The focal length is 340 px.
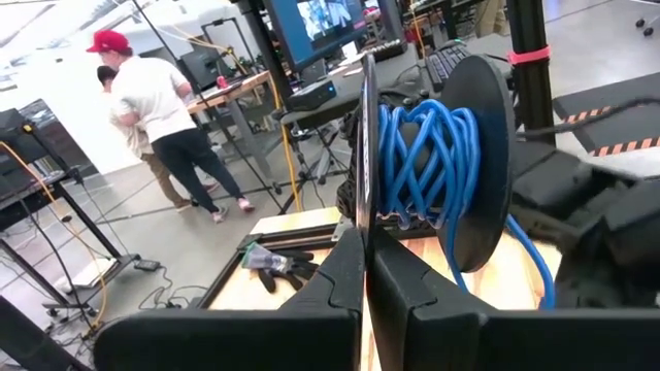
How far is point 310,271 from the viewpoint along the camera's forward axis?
74.4 cm

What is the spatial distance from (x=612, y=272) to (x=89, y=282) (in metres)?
3.09

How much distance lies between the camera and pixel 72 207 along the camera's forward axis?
247.2cm

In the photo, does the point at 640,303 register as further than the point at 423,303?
Yes

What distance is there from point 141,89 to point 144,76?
9.8cm

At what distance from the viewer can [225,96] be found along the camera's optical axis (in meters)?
2.63

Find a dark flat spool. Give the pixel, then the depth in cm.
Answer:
(496, 161), 10.2 cm

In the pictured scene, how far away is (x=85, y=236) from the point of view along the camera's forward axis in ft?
9.66

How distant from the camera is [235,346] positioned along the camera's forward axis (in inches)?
1.35

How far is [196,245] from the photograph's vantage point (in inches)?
106.53

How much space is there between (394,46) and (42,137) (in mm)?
2429

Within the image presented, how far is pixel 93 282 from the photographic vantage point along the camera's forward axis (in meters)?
2.47

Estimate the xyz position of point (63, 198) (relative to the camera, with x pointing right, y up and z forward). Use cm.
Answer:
(-197.6, -7.2, 242.3)

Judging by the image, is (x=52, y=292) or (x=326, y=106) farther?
(x=52, y=292)

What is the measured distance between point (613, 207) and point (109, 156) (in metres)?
6.32

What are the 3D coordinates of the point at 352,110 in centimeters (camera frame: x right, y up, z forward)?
(6.1, 24.2, 103.8)

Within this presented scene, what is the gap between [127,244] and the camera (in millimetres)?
3224

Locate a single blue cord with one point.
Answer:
(425, 155)

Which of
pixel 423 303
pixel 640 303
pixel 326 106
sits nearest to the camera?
pixel 423 303
